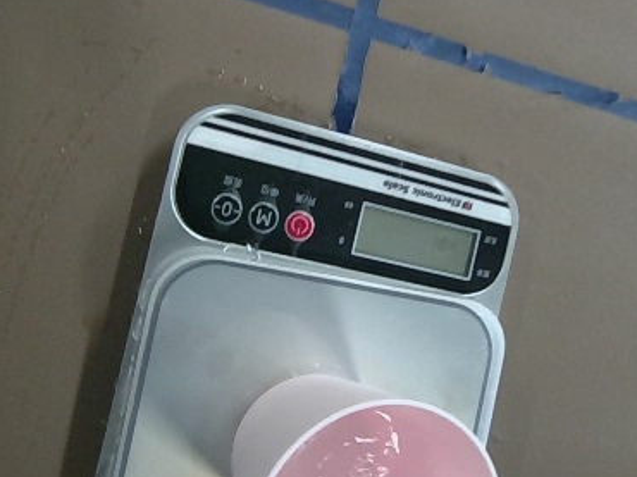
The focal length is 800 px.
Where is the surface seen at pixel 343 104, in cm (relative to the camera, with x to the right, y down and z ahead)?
(1.1, -5.7, 33.7)

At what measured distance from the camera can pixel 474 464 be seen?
26.0cm

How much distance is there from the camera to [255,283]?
300 mm

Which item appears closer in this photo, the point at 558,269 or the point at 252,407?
the point at 252,407

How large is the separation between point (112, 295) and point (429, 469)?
0.450 feet

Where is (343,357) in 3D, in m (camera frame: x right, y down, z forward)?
(0.010, 0.046, 0.310)

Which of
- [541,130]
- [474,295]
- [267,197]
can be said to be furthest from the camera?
[541,130]

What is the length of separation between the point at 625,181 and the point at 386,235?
13.3 cm

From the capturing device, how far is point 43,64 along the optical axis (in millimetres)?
305

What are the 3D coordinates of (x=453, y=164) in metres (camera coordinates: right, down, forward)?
(0.060, -0.033, 0.352)

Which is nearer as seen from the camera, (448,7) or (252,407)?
(252,407)

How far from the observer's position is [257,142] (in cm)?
31.0

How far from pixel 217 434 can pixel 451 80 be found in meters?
0.18

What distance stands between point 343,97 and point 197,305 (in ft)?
0.35

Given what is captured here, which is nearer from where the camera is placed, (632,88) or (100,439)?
(100,439)

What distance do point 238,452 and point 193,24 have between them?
0.16 m

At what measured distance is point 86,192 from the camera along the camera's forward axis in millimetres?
313

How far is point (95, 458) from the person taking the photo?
322 millimetres

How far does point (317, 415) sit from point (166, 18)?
0.554 ft

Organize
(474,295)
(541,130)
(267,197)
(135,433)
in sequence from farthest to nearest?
(541,130) > (474,295) > (267,197) > (135,433)

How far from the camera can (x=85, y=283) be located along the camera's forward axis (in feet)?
1.03

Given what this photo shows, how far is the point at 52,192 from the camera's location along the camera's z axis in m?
0.31

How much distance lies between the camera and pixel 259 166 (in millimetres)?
311
